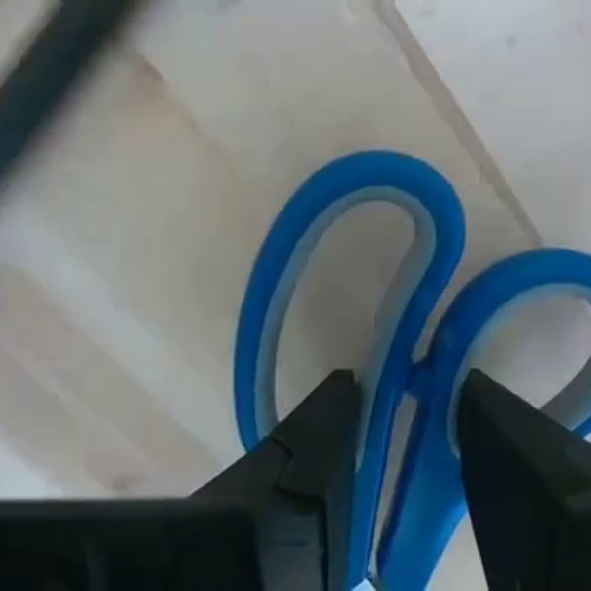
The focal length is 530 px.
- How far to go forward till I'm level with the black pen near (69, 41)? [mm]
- 14 mm
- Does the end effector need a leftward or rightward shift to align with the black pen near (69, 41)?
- left
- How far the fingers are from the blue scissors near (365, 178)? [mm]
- 45 mm
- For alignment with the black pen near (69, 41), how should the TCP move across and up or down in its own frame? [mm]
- 63 mm left / 66 mm up
